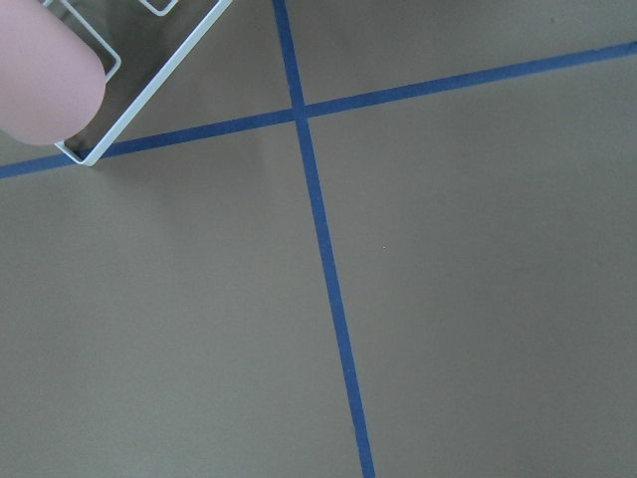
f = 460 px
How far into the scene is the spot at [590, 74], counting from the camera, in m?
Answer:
The camera is 0.358 m from the spot at [590, 74].
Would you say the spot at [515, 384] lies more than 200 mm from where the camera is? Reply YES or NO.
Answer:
YES.
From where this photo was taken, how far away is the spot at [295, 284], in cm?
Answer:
I'd say 36.5 cm.
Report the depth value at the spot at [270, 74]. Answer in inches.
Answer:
It's about 14.2 in away.
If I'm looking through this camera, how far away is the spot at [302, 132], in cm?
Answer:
Roughly 36.2 cm from the viewpoint.
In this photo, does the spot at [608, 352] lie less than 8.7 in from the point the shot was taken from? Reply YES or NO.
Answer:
NO.
